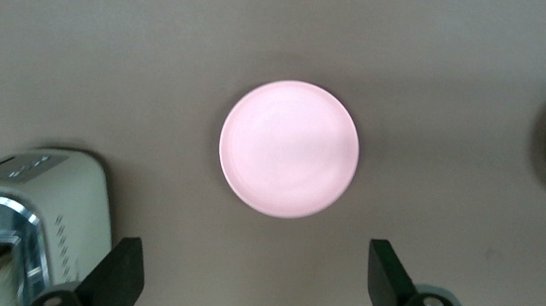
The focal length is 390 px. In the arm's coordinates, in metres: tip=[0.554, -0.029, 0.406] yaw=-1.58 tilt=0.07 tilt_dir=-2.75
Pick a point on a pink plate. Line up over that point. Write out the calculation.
Pink plate: at (289, 149)
Going straight down, the gripper lands at: (265, 118)
Error right in the image ≈ 0.035 m
Error up in the image ≈ -0.047 m
Image right, in the arm's axes = (cos(yaw), sin(yaw)) = (cos(-1.58), sin(-1.58)) = (-0.009, -1.000)
Image up, in the arm's axes = (-sin(yaw), cos(yaw)) = (1.000, -0.009)
Move = error right · image right + error up · image up = 0.035 · (-0.009, -1.000) + (-0.047) · (1.000, -0.009) = (-0.047, -0.035) m
Target = tip + move = (0.554, -0.029) + (-0.047, -0.035) = (0.507, -0.064) m
Length of the move = √((-0.047)² + (-0.035)²) = 0.059 m
Lined up before moving (within 0.02 m)? 0.059 ≥ 0.02, so no
